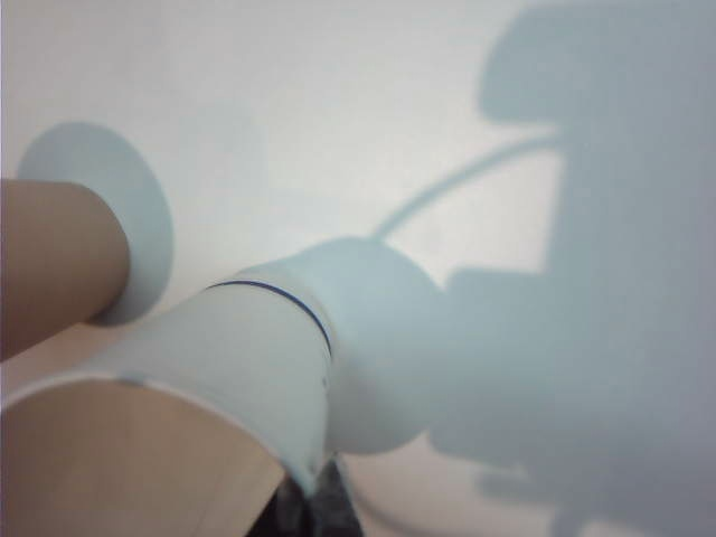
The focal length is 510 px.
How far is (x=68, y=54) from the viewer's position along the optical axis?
18.6cm

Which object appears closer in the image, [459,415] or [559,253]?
[559,253]

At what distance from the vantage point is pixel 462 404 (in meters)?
0.167

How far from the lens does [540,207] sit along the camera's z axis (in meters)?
0.146

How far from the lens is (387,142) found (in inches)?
6.16

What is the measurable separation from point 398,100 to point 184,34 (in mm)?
77

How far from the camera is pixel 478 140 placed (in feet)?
0.485

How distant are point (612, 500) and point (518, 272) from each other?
77 millimetres

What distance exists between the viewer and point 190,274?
19.0 centimetres

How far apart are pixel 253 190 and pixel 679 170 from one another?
5.01 inches

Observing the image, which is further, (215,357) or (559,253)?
(559,253)

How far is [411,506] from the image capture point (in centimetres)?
18.2

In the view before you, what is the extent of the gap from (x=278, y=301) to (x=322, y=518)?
7.9 cm

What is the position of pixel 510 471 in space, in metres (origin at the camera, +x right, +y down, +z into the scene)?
(0.048, 0.067, 0.167)

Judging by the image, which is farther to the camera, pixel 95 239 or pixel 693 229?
pixel 95 239

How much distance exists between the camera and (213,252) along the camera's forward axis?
0.607 feet

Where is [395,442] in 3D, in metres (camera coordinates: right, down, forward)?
(0.011, 0.061, 0.178)
